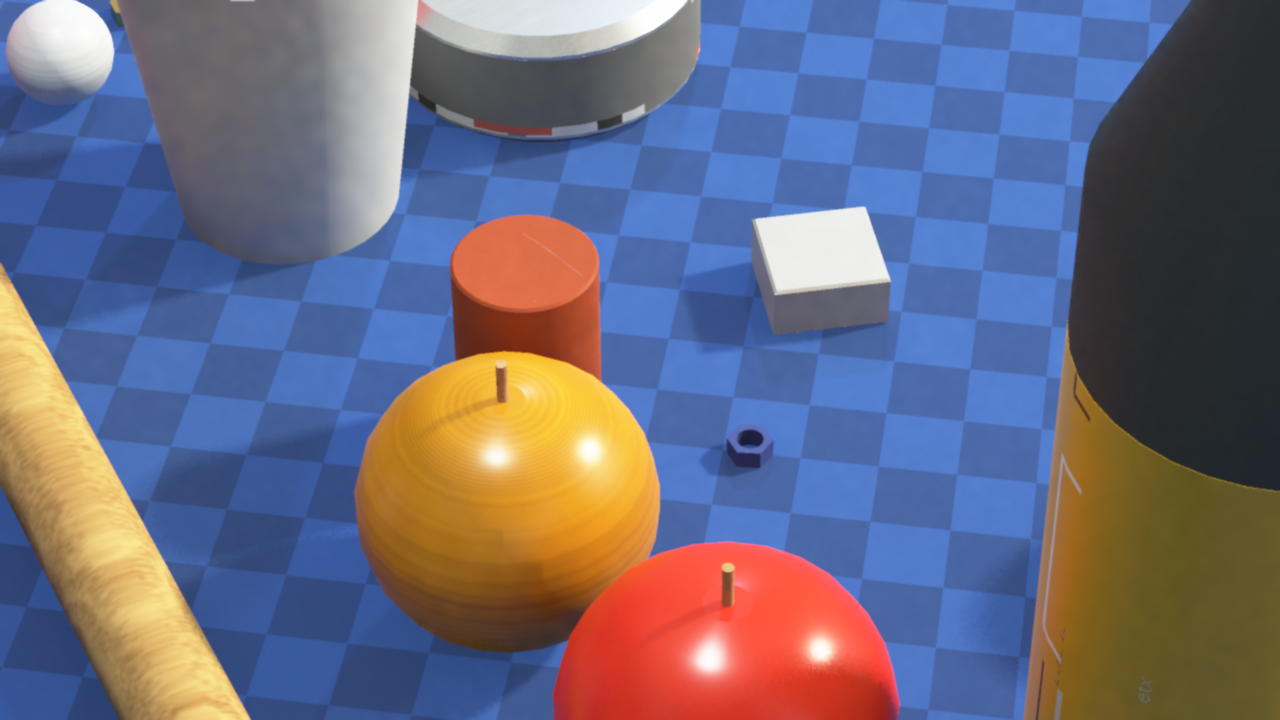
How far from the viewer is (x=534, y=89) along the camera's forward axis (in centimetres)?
84.6

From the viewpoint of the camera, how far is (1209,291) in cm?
53.0

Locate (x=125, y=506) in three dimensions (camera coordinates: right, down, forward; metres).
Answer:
(-0.116, 0.033, 0.732)

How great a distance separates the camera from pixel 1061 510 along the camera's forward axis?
596 millimetres

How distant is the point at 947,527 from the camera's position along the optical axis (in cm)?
75.6

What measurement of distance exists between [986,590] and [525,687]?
0.108 metres

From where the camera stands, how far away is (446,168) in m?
0.855

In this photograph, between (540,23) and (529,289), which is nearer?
(529,289)

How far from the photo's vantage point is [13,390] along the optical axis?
29.72 inches

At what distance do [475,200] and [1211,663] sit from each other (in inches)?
12.40

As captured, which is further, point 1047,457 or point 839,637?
point 1047,457

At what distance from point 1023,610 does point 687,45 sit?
0.675 ft

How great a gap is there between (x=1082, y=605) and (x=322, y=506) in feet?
0.744

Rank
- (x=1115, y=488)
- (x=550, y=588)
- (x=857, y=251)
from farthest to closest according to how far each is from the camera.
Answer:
(x=857, y=251) → (x=550, y=588) → (x=1115, y=488)

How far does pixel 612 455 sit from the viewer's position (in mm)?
698

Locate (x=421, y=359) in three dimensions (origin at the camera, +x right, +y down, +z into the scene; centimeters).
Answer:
(-5.4, 0.0, 80.0)

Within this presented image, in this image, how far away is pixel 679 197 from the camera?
0.845 m
